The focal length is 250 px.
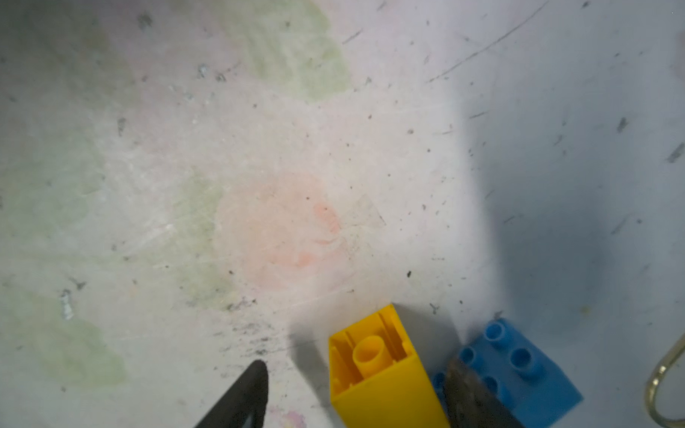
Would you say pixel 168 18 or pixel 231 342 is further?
pixel 231 342

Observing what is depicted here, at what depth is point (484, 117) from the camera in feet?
0.32

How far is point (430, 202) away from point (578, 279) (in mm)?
84

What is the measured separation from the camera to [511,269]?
0.11 m

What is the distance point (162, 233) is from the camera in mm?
96

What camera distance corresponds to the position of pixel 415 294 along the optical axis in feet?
0.36

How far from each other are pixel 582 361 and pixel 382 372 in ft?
0.41

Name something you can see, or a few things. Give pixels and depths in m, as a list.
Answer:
- yellow brick (383, 393): 0.081 m
- blue brick (531, 381): 0.089 m

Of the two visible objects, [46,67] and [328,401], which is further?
[328,401]

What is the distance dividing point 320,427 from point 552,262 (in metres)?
0.13

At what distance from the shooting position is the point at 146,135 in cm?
8.9

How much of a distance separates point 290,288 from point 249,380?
33mm

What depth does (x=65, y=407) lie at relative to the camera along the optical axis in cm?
10.5

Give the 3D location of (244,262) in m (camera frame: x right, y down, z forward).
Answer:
(-0.038, 0.018, 0.100)

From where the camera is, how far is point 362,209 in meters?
0.10

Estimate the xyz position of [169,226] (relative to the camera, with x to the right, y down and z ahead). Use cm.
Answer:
(-6.4, 0.5, 9.5)

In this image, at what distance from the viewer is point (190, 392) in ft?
0.36
